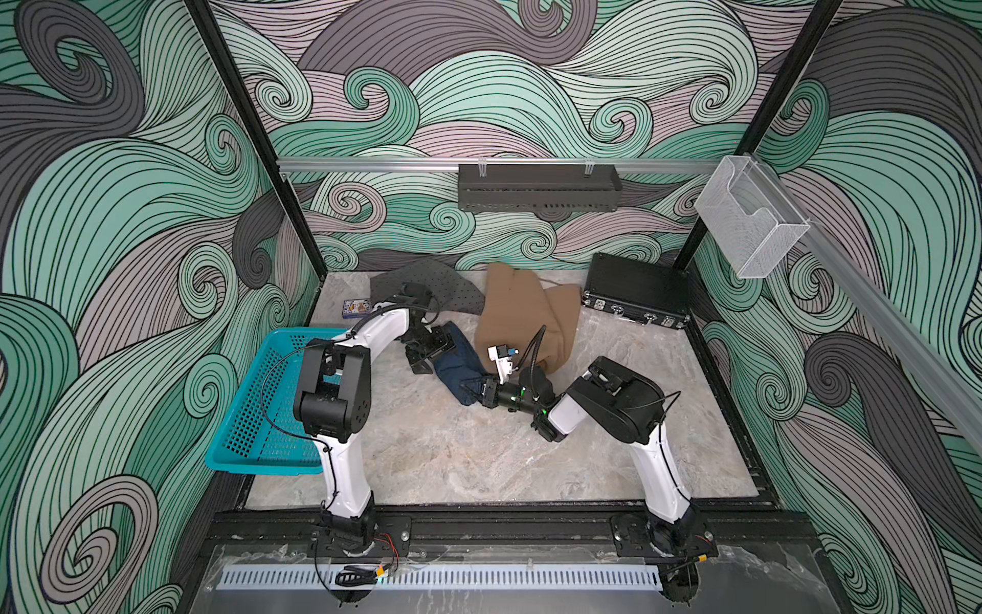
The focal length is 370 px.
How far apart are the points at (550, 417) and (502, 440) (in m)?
0.175
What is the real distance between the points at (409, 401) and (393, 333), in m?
0.343
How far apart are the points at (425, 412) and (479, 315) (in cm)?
32.6
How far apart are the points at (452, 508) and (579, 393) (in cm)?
43.0
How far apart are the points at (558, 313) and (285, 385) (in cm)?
77.4
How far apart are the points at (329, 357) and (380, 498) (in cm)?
41.3
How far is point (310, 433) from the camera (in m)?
0.543
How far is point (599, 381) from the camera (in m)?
0.643
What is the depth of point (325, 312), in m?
1.136
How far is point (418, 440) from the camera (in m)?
0.885
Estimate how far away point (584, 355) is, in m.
1.040
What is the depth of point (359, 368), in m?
0.522
